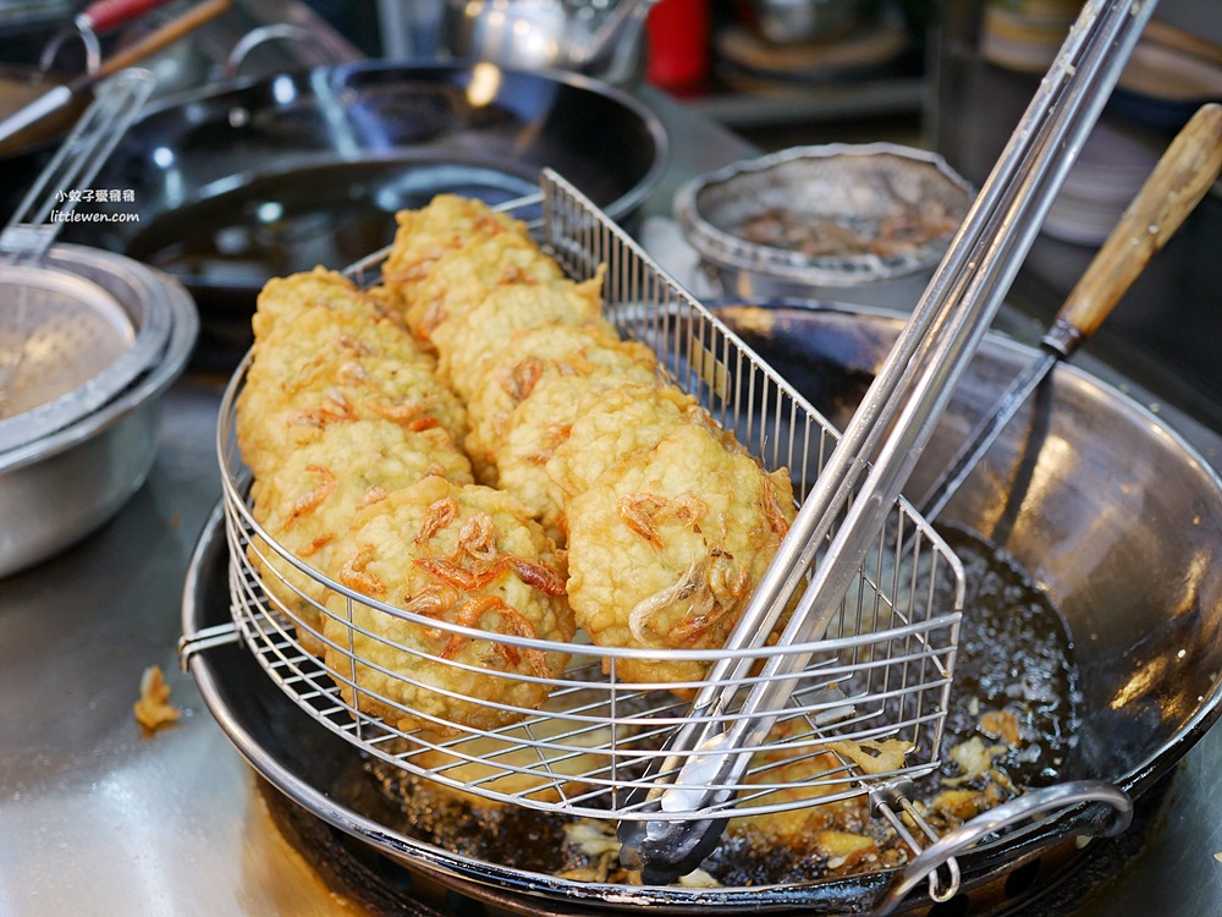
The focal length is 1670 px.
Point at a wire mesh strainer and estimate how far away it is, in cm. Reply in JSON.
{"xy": [593, 692], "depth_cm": 77.0}
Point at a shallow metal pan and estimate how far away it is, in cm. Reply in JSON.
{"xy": [354, 164], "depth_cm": 120.1}
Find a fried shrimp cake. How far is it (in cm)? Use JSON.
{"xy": [672, 549], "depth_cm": 67.9}
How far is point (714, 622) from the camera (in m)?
0.675
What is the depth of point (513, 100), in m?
1.227
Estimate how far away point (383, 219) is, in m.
1.136
